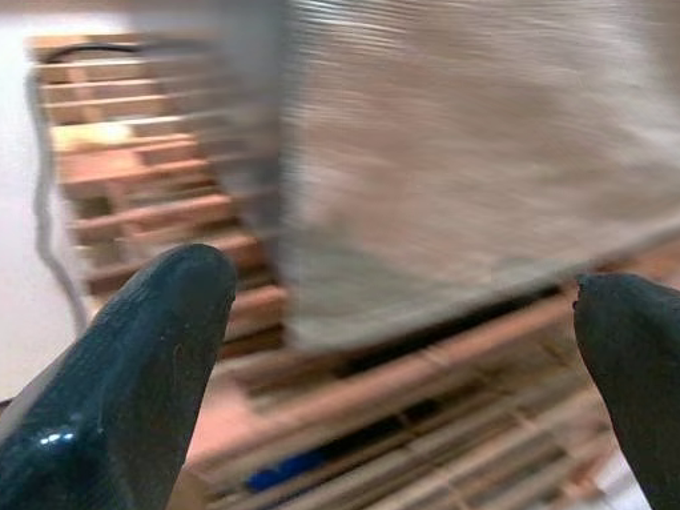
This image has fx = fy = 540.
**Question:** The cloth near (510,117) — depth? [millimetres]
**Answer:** 222 mm

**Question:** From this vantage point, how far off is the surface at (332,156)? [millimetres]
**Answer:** 196 mm

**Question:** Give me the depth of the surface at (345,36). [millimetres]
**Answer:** 169 mm

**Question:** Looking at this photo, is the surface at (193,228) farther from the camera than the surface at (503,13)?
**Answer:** yes

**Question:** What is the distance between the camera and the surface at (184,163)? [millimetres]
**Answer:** 385 mm

